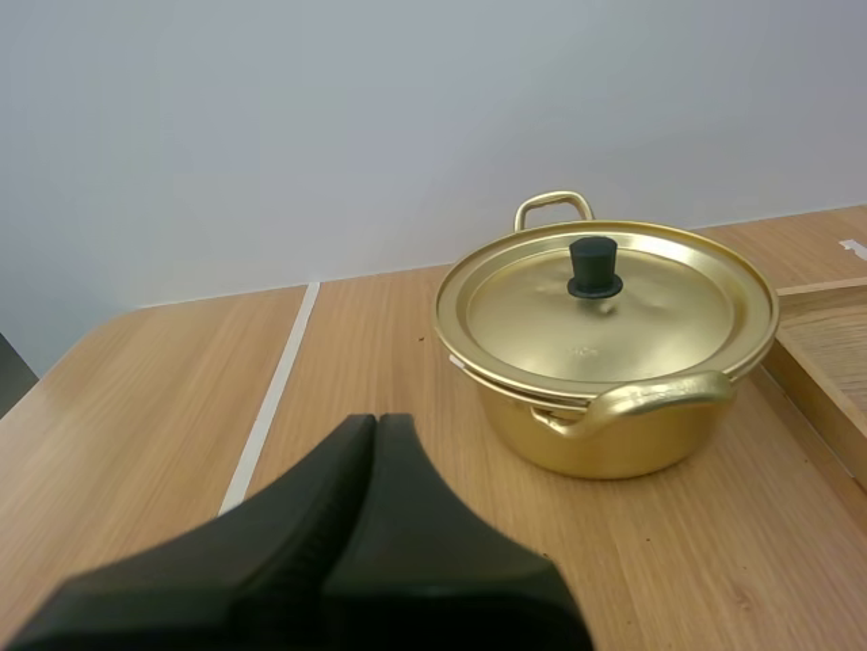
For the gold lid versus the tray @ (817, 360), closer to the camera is the gold lid.
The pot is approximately 16.5 centimeters in width.
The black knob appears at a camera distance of 25.8 centimeters.
